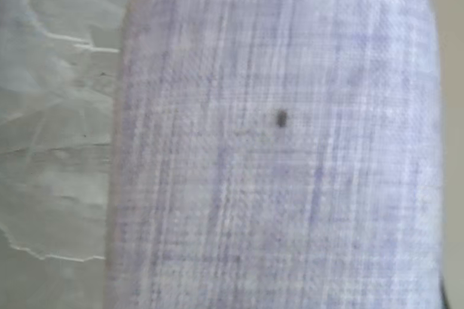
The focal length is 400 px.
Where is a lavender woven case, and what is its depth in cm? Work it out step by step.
Position in the image: (272, 232)
Edge pixels: (107, 243), (438, 248)
Span in the image = √((438 - 107)² + (248 - 243)²) = 331 px
True span ≈ 5.6 cm
Distance = focal length × true span / span in the image = 400 × 5.6 / 331 = 6.8 cm
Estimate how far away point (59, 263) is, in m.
0.189
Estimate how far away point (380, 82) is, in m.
0.066
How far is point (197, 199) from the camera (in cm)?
6.5
